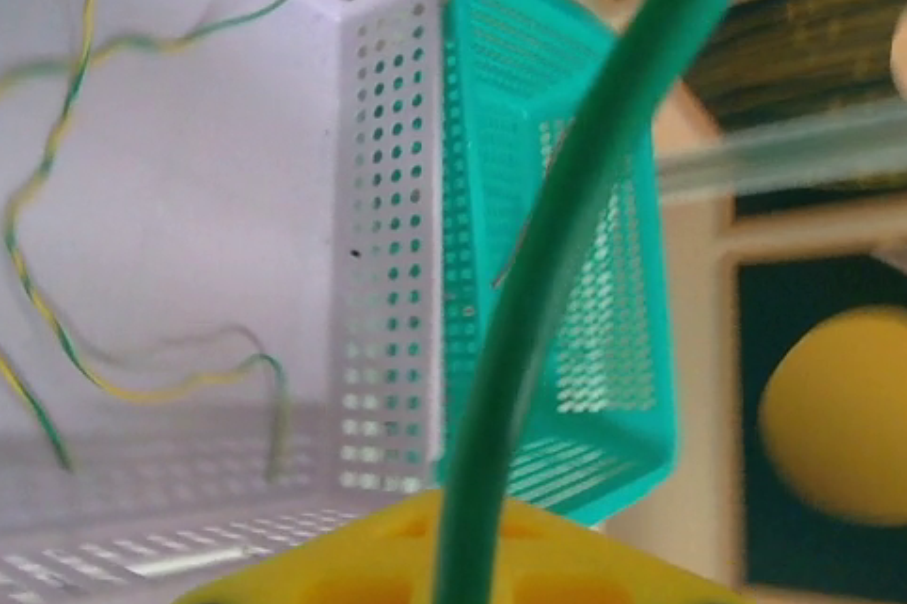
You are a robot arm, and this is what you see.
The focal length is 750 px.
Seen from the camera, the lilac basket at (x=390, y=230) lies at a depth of 44.0 centimeters.
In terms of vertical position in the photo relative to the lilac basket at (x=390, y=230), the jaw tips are further down.
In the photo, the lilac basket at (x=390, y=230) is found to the left of the gripper.
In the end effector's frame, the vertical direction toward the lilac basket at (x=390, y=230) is down.
